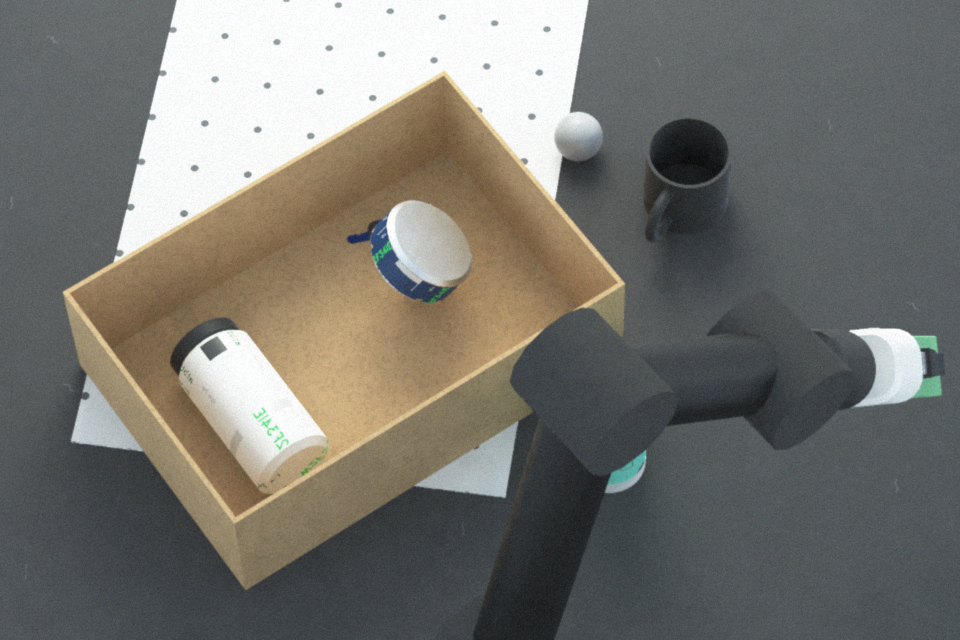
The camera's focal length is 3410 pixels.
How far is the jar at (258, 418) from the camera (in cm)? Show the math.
Real size ≈ 15.4 cm
Edges: (192, 329), (301, 475)
Apparent size = √((301 - 192)² + (475 - 329)²) = 182 px
Distance = focal length · real size / apparent size = 3410 · 15.4 / 182 = 288.5 cm
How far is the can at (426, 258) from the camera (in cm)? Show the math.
Real size ≈ 8.3 cm
Edges: (385, 216), (455, 287)
Apparent size = √((455 - 385)² + (287 - 216)²) = 100 px
Distance = focal length · real size / apparent size = 3410 · 8.3 / 100 = 283.0 cm
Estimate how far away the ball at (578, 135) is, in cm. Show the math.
Real size ≈ 4.2 cm
Edges: (578, 112), (578, 160)
Apparent size = 160 - 112 = 48 px
Distance = focal length · real size / apparent size = 3410 · 4.2 / 48 = 298.4 cm
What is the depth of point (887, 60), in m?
3.038
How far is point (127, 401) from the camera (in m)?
2.795
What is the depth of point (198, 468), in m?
2.704
